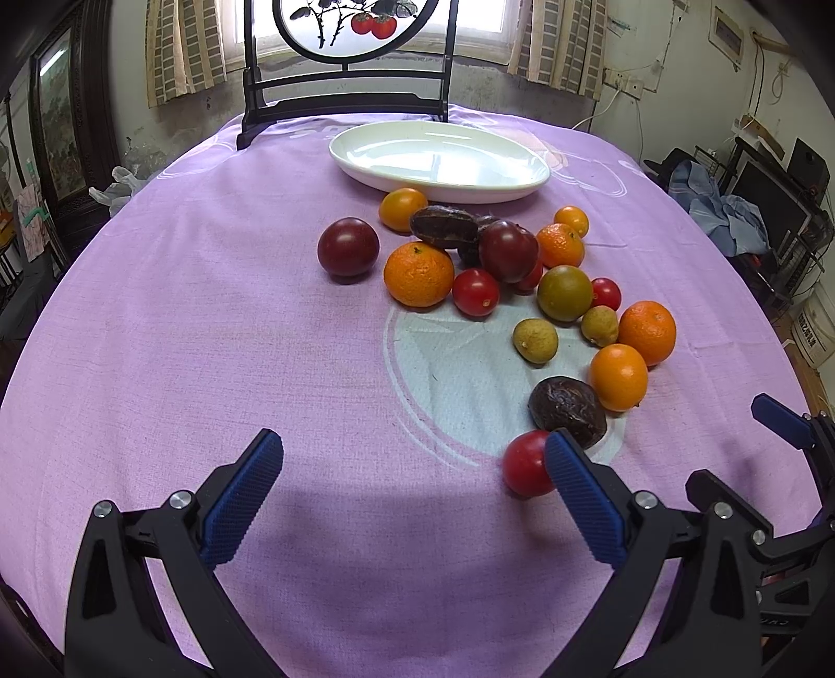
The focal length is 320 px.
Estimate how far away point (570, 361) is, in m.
0.18
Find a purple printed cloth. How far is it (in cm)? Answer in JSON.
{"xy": [198, 326], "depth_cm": 18.1}
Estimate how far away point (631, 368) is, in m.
0.15
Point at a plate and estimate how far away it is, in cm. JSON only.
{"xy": [453, 163], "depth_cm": 35.2}
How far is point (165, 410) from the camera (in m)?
0.14
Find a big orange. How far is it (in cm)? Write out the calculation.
Position in the image: (418, 274)
Opposite edges: (386, 262), (451, 288)
Span in pixels = √((451 − 386)² + (288 − 262)²) = 70 px
Real span ≈ 4.3 cm
Distance from the camera = focal length × real span ÷ span in pixels = 320 × 4.3 ÷ 70 = 19.7 cm
